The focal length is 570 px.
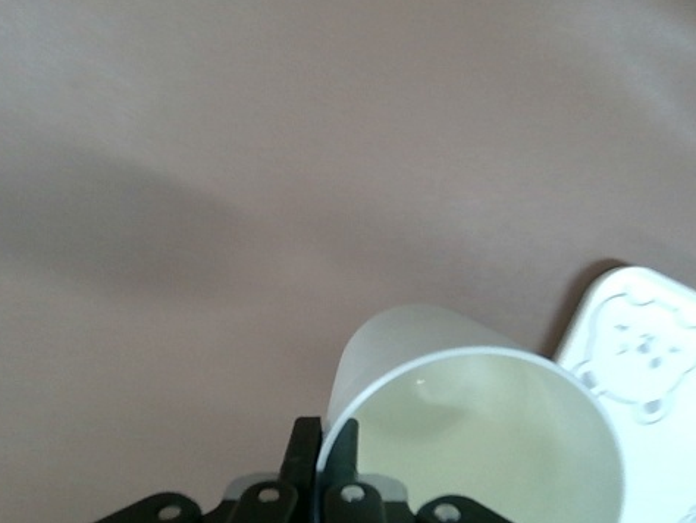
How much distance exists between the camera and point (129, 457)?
1.162 feet

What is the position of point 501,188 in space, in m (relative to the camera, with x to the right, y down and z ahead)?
(0.099, -0.047, 0.366)

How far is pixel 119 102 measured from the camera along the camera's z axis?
1.029 feet

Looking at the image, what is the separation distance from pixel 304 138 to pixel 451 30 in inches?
4.36

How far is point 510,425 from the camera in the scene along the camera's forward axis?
192 millimetres

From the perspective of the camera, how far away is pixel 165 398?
0.351 meters

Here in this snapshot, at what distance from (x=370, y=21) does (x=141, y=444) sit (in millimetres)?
291

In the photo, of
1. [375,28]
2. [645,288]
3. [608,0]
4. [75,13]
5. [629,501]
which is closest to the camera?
[75,13]

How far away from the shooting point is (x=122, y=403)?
0.347m

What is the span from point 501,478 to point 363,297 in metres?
0.188

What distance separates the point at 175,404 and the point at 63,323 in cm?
8.1

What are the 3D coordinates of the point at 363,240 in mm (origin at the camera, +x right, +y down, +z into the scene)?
(10, -13, 355)

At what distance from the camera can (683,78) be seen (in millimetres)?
376

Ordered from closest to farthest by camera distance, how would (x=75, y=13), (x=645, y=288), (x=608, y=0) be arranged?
(x=75, y=13)
(x=608, y=0)
(x=645, y=288)

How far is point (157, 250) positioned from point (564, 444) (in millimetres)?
250

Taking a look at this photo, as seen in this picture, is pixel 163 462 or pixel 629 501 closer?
pixel 163 462

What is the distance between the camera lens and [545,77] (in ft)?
1.171

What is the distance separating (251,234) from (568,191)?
21.0cm

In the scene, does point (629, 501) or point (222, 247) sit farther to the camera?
point (629, 501)

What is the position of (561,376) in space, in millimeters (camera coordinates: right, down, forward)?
(53, 29, 140)

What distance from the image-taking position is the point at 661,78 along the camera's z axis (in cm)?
37.2

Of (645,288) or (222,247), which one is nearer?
(222,247)

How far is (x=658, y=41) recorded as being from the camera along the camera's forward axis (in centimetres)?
36.7
